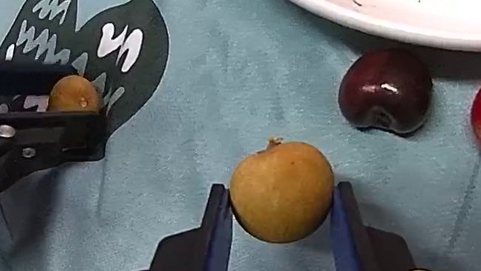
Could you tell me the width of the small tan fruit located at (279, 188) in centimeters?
A gripper closing on the small tan fruit located at (279, 188) needs an opening of about 2.6 cm.
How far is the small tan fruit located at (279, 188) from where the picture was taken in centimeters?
Seen from the camera, the small tan fruit located at (279, 188) lies at a depth of 10.8 cm.
